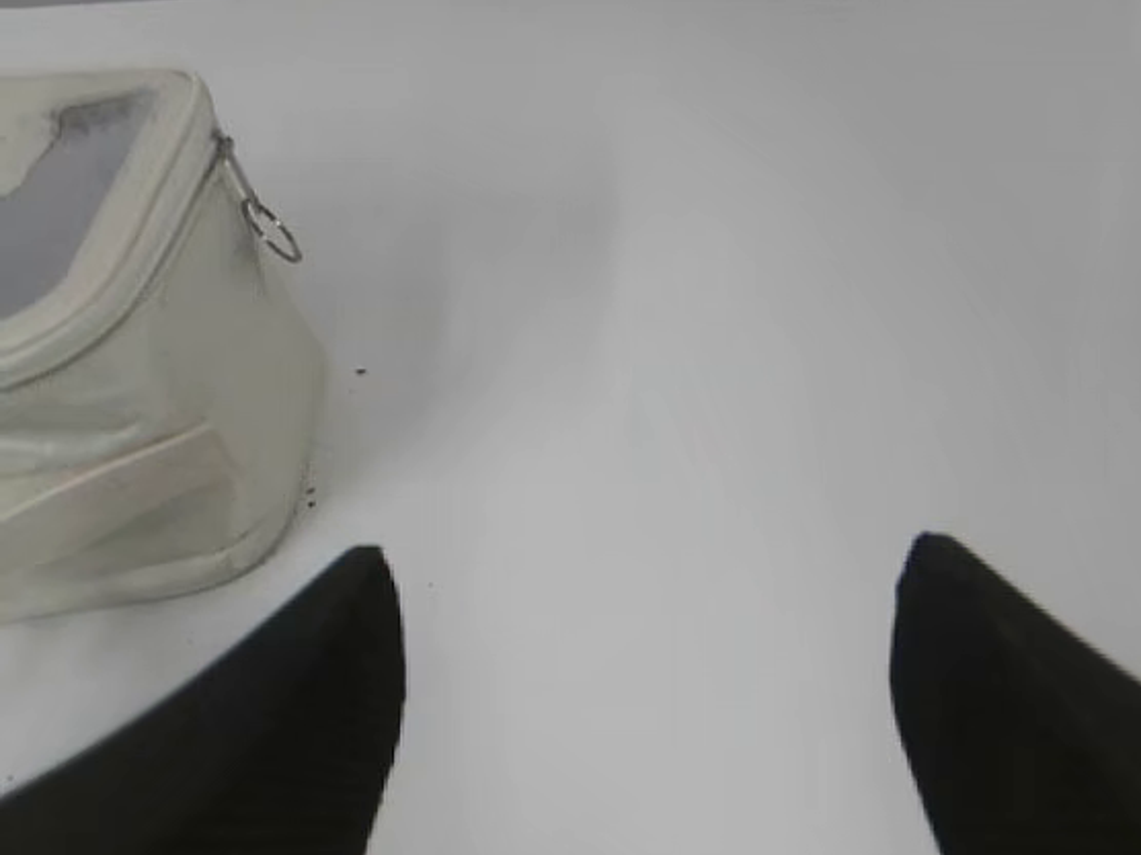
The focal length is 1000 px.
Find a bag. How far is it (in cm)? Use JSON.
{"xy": [134, 409], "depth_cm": 31.5}
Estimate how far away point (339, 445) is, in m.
0.42
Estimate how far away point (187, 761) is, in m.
0.08
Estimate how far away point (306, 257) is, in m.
0.49
